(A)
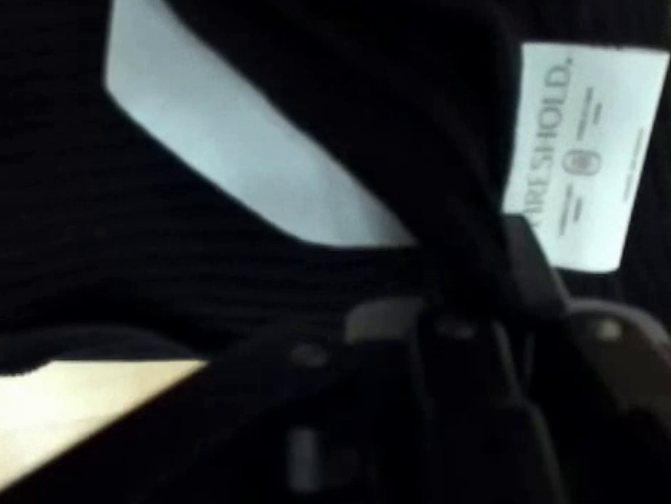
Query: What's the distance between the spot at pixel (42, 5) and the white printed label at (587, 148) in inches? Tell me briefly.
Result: Close to 5.0 inches.
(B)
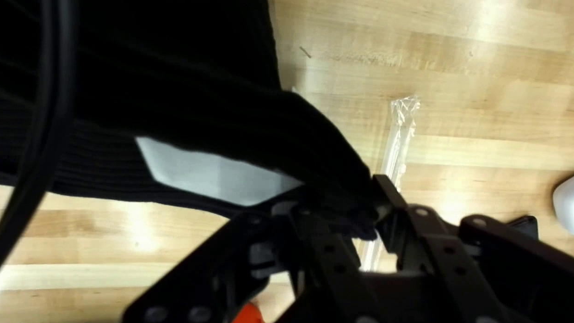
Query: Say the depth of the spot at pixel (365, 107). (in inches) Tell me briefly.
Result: About 10.5 inches from the camera.
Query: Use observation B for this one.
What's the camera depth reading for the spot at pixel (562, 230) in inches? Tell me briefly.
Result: About 14.6 inches from the camera.
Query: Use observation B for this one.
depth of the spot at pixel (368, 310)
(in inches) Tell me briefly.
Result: I'd estimate 2.8 inches.
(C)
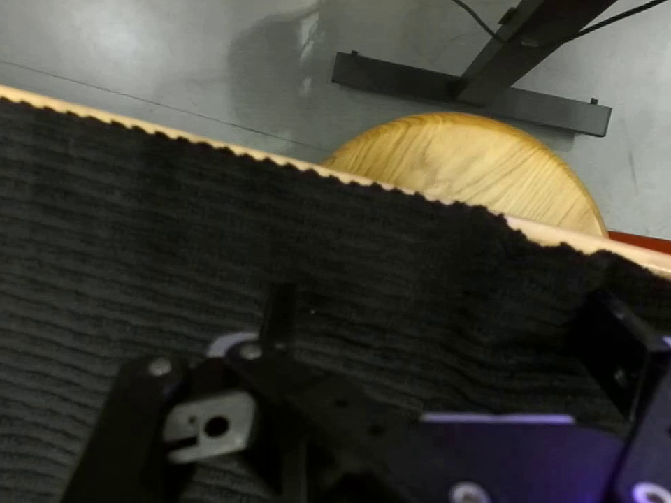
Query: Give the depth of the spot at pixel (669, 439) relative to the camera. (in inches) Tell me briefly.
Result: 3.2 inches, roughly.
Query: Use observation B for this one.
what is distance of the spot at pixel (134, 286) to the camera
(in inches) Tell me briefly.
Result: Its depth is about 11.7 inches.
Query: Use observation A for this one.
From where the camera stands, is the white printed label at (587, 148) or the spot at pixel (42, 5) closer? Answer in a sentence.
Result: It looks like the white printed label at (587, 148) is nearer.
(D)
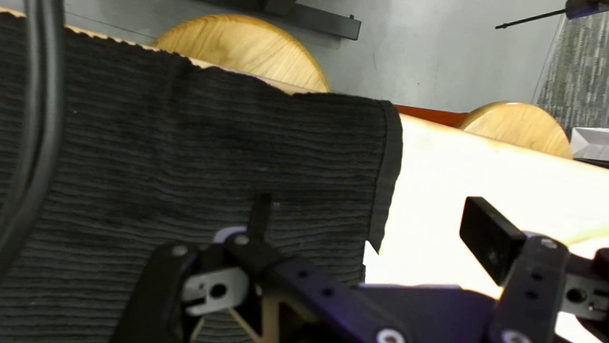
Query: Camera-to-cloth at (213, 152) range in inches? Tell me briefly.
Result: Somewhere near 8.2 inches.
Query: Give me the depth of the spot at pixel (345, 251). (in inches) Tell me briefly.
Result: Somewhere near 9.7 inches.
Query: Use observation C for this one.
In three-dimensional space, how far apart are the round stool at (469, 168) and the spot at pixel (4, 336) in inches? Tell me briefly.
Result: Looks like 16.5 inches.
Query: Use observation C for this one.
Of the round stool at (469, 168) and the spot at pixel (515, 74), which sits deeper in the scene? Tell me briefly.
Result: It would be the spot at pixel (515, 74).
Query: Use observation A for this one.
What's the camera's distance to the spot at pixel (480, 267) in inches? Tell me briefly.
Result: Roughly 5.9 inches.
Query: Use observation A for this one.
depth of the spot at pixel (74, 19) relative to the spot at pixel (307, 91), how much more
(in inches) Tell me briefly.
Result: My estimate is 3.0 inches.
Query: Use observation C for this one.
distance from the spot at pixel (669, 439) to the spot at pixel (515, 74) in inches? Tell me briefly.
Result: Roughly 33.5 inches.
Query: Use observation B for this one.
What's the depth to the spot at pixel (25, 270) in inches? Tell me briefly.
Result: Roughly 10.8 inches.
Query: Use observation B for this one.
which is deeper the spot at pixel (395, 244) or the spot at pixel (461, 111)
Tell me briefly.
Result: I'd go with the spot at pixel (461, 111).
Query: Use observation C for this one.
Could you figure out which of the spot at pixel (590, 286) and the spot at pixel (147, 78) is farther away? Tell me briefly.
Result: The spot at pixel (147, 78) lies farther out.
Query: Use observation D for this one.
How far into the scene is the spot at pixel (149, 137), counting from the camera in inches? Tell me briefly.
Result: I'd say 8.1 inches.
